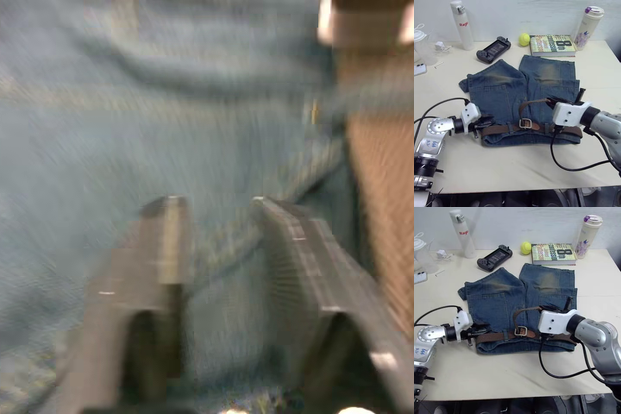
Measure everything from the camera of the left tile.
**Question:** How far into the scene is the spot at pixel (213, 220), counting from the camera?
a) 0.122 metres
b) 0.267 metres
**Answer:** a

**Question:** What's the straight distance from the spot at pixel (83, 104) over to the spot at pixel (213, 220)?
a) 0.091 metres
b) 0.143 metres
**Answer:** a

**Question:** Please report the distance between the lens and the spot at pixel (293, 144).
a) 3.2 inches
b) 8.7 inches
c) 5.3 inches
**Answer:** c

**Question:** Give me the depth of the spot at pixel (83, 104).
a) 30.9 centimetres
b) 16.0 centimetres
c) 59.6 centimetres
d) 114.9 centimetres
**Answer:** b

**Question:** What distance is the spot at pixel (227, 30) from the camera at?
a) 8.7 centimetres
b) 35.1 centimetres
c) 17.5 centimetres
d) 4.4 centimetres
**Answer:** c

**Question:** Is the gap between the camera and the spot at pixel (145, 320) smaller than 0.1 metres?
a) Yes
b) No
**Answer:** a

